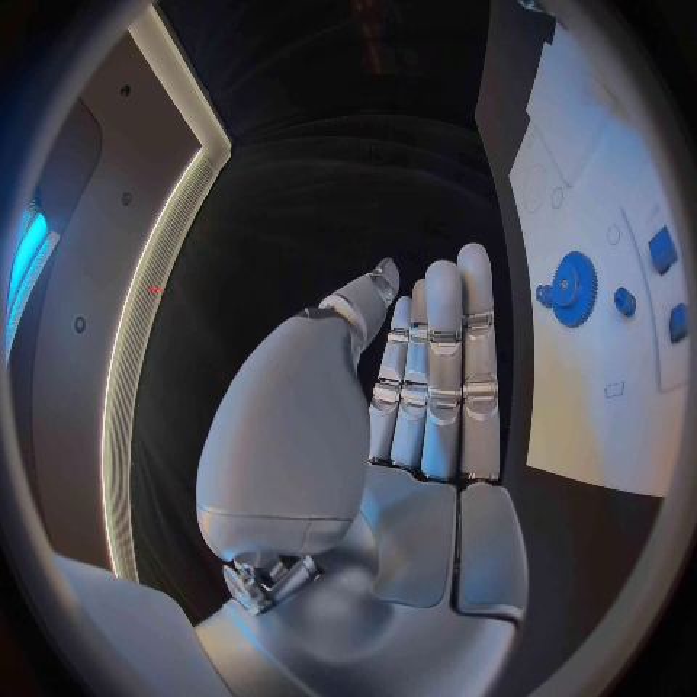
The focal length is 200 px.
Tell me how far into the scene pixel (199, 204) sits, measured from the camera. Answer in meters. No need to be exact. 1.06 m
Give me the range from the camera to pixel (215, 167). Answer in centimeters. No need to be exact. 111 cm
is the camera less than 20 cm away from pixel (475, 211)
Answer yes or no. no
